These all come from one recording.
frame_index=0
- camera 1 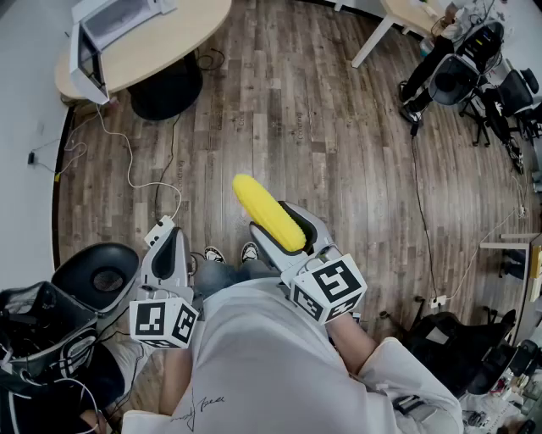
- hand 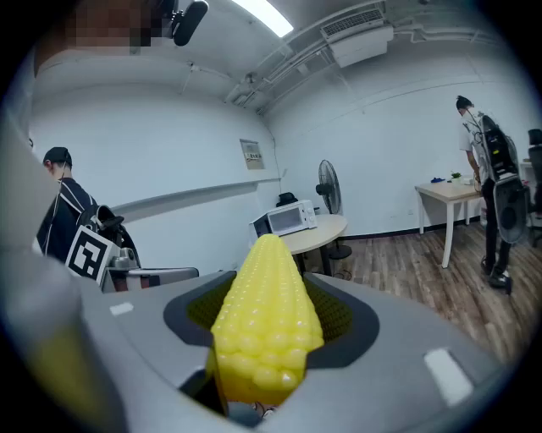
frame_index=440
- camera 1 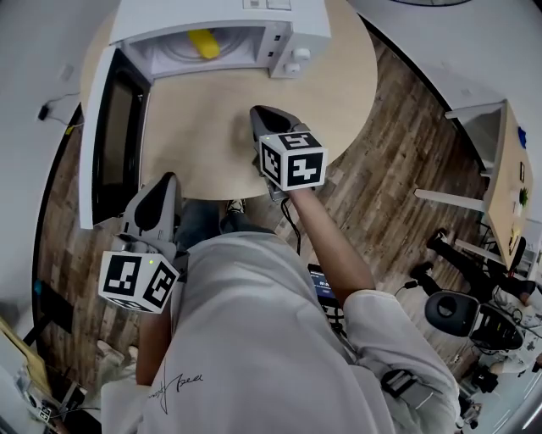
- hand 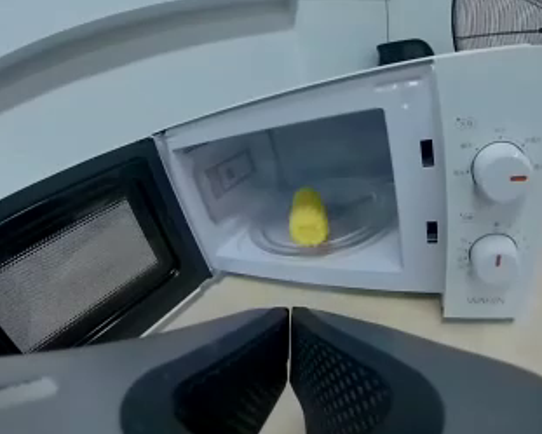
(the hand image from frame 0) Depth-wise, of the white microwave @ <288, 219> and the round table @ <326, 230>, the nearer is the round table.
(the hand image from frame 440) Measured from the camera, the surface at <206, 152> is 0.42 m away.
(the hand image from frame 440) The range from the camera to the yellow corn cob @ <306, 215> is 0.33 m.
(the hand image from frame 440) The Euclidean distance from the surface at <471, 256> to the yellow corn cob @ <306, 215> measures 0.19 m.
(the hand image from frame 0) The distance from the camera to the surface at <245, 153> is 1.99 m.
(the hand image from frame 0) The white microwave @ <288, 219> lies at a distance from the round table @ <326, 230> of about 0.39 m.
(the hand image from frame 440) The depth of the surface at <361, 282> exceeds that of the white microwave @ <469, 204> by 0.14 m.
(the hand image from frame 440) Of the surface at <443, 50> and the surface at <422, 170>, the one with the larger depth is the surface at <443, 50>.
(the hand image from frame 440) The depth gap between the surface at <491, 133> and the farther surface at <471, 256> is 0.05 m.
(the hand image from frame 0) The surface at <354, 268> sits 1.35 m from the camera.
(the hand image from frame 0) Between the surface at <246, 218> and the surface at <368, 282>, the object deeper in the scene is the surface at <246, 218>.
